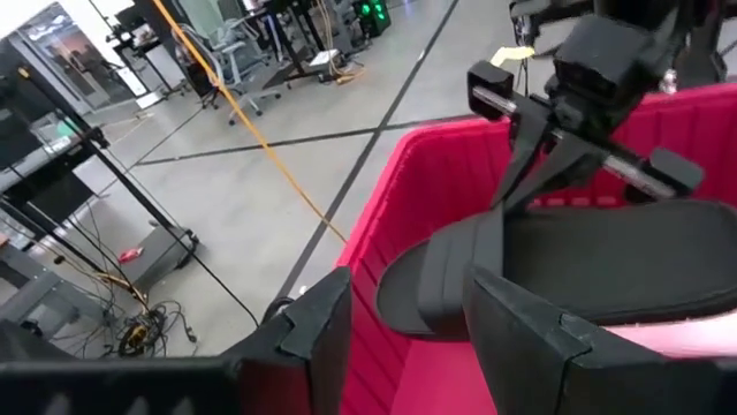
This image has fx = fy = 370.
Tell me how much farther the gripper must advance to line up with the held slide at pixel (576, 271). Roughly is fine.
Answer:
13 centimetres.
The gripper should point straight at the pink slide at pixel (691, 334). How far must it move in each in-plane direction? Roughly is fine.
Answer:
Right 30 centimetres; down 18 centimetres.
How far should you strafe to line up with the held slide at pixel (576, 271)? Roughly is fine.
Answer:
Right 13 centimetres.
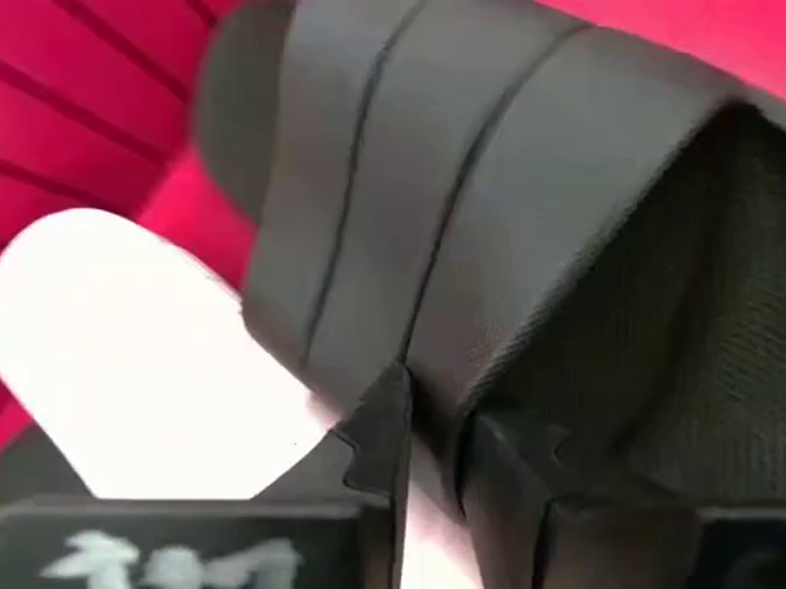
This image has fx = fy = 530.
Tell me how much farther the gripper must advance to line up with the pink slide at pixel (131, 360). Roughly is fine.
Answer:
5 centimetres.
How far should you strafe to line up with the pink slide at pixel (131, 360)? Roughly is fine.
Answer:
Left 9 centimetres.
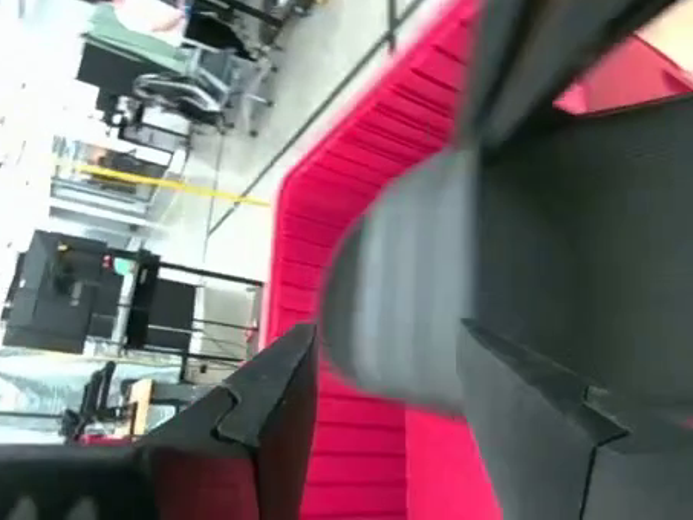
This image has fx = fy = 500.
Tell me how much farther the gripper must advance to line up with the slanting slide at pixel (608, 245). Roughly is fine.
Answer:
3 centimetres.
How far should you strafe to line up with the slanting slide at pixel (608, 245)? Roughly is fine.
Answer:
Right 6 centimetres.
